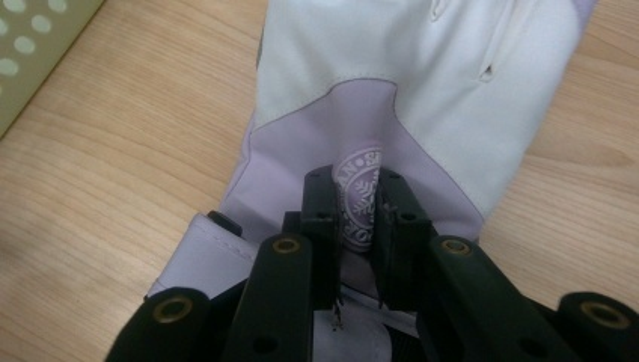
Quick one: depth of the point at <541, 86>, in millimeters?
That's 96 millimeters.
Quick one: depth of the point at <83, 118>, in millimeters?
That's 191 millimeters.
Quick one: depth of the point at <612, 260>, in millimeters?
That's 152 millimeters.
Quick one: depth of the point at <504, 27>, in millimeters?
That's 96 millimeters.
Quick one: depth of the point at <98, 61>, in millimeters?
That's 201 millimeters.
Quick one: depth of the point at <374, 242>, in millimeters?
That's 90 millimeters.
